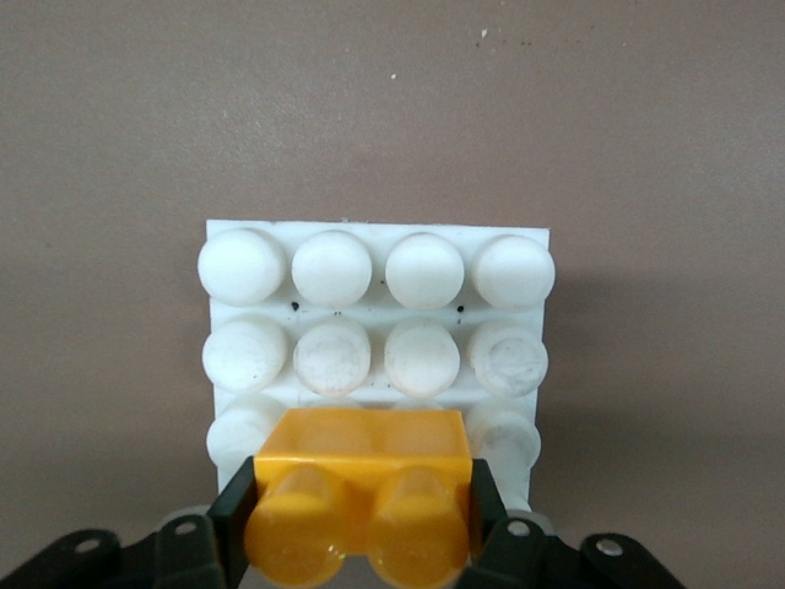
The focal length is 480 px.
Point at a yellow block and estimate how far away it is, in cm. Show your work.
Location: (356, 481)
Edges: (260, 496), (467, 500)
Apparent size = sqrt((467 - 260)**2 + (500 - 496)**2) = 207 px
Real size ~ 5.7 cm
Distance from the camera = focal length * real size / apparent size = 480 * 5.7 / 207 = 13.2 cm
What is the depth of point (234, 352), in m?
0.161
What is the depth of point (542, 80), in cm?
17.3
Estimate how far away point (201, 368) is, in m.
0.189
